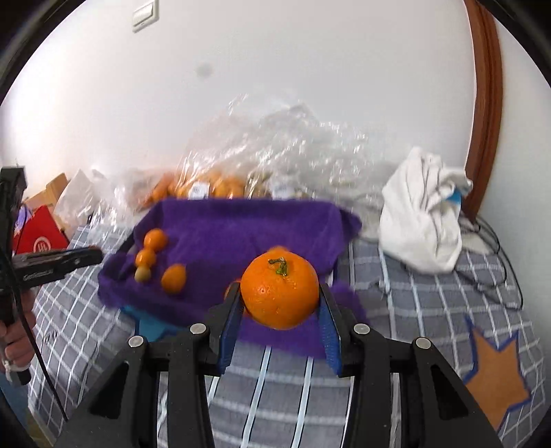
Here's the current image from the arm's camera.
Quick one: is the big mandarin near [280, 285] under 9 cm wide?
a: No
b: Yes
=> b
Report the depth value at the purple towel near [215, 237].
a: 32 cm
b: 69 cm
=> a
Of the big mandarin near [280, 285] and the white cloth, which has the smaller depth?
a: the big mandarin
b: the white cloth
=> a
